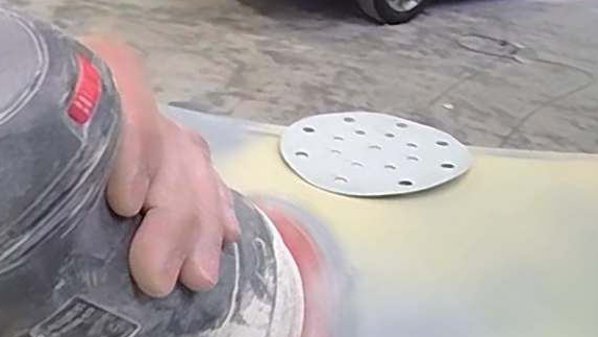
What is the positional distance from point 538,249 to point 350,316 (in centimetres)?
18.8

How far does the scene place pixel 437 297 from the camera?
1.050 ft

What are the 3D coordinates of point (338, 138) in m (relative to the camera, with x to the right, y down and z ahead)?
(0.032, -0.025, 0.478)

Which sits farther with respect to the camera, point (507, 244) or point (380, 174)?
point (380, 174)

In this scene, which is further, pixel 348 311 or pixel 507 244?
pixel 507 244

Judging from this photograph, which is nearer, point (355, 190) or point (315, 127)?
point (355, 190)

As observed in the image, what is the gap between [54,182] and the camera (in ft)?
0.429

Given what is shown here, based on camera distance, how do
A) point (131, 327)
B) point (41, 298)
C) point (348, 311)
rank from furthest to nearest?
point (348, 311) > point (131, 327) > point (41, 298)

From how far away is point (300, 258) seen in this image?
251mm

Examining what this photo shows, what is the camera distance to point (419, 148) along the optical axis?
0.468m

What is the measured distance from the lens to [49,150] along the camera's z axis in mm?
127

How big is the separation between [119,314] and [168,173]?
0.045 m

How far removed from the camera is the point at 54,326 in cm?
16.5

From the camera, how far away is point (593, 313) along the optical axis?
0.315 m

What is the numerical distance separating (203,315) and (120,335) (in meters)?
0.029

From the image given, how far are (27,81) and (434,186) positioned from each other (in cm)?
32.2

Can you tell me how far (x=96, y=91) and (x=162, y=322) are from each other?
0.082 meters

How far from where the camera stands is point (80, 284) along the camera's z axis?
0.525 ft

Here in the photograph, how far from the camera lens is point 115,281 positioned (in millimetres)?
168

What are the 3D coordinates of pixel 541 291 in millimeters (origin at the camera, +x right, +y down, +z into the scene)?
(140, 71, 330)

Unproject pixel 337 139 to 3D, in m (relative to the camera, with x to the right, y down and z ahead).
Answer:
(0.031, -0.024, 0.478)

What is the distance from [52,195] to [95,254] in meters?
0.034

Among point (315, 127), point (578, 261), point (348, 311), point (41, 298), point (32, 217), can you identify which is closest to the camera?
point (32, 217)
